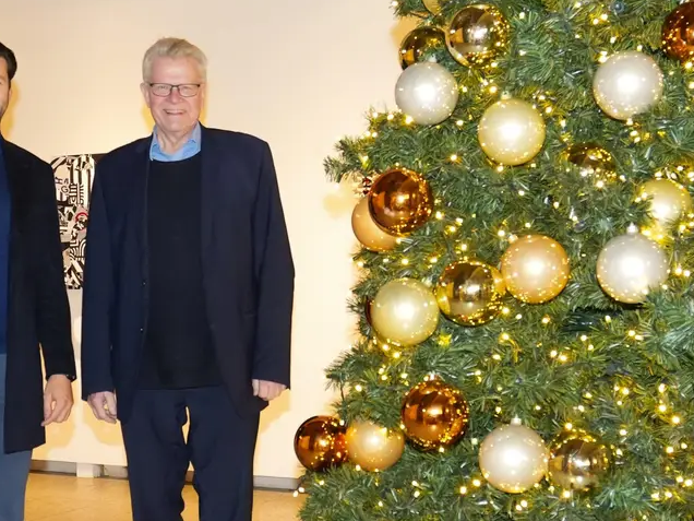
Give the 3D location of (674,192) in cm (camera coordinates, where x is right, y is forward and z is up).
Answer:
(59, 236, 12)

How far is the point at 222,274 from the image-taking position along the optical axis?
3.48 metres

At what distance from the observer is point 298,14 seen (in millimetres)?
7537

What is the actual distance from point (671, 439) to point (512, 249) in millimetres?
438

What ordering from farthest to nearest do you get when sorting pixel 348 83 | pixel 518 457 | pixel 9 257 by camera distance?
pixel 348 83
pixel 9 257
pixel 518 457

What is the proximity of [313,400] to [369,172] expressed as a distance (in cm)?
485

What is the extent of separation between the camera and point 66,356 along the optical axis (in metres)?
3.44

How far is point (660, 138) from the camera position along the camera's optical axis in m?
2.43

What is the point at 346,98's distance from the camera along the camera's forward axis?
7418 mm

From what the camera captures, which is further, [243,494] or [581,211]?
[243,494]

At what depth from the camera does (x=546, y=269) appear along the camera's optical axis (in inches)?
91.0

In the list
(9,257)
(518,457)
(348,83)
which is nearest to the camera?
(518,457)

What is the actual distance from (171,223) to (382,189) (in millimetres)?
1180

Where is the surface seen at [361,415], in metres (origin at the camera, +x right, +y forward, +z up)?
(0.03, 2.52, -0.32)

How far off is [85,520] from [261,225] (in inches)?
126

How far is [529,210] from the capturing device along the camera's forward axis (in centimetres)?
246

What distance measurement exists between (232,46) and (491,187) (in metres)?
5.45

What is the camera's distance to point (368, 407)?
2511 mm

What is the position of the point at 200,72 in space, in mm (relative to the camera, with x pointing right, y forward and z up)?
(-417, 3499, 533)

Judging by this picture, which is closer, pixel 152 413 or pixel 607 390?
pixel 607 390

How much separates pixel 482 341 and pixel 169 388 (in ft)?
4.38

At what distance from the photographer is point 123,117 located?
788 centimetres

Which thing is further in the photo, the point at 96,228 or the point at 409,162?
the point at 96,228
